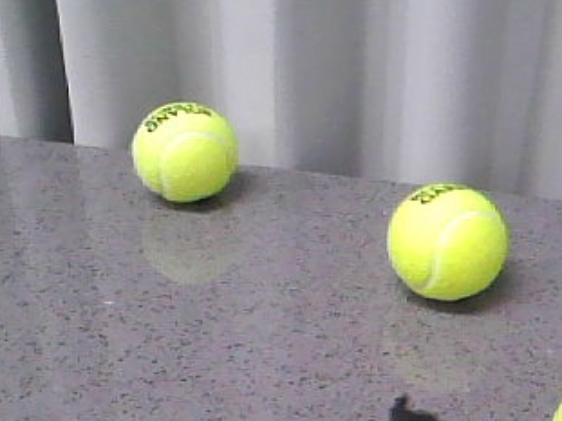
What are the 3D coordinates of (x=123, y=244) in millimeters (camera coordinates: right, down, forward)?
(-97, 22, 566)

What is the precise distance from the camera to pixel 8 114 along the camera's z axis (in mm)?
721

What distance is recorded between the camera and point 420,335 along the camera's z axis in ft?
1.549

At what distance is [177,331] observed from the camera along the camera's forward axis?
480 mm

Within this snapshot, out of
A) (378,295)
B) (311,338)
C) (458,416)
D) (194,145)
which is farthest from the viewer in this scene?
(194,145)

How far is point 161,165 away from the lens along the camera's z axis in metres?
0.578

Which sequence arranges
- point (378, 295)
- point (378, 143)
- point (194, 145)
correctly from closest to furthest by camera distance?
point (378, 295)
point (194, 145)
point (378, 143)

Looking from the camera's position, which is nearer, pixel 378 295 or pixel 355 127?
pixel 378 295

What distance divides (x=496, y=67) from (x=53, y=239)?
1.038ft

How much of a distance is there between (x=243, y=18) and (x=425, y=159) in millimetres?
163

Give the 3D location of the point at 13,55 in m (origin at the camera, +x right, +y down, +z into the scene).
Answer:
(-0.197, -0.115, 0.698)

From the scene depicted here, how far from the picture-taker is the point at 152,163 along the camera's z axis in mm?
581

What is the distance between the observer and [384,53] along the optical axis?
2.095ft

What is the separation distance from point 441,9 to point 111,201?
0.257m

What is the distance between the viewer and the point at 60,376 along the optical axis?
0.448 meters

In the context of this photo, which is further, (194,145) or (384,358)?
(194,145)

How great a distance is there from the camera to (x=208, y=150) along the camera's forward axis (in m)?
0.583

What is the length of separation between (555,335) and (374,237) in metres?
0.143

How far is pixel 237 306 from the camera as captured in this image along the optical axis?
0.501 metres

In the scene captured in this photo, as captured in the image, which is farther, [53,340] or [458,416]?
[53,340]

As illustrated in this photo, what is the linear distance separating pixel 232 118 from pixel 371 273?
0.667 ft

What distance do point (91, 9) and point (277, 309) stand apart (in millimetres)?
289

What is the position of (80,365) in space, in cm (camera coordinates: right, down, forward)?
(-9.9, 7.8, 45.5)
